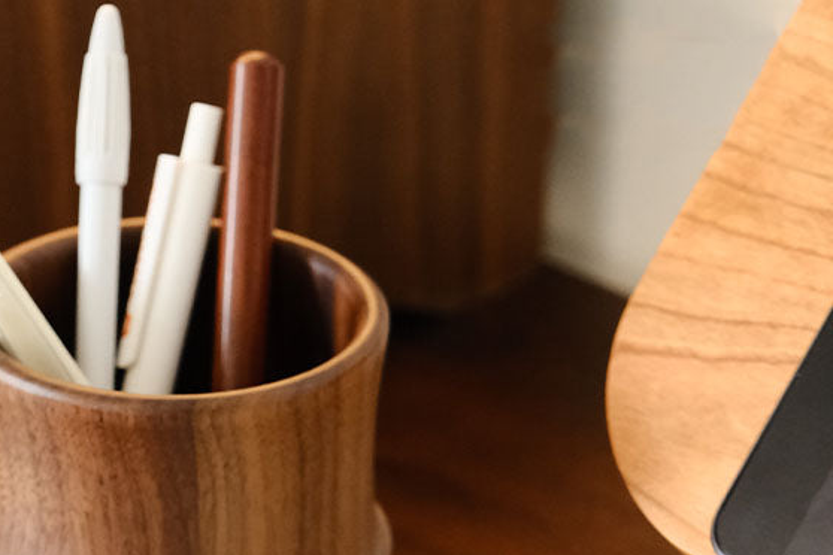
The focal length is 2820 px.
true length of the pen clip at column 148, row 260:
4.5 cm
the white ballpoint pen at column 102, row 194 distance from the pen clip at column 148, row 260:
1.8 cm
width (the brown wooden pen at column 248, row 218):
1.0 cm
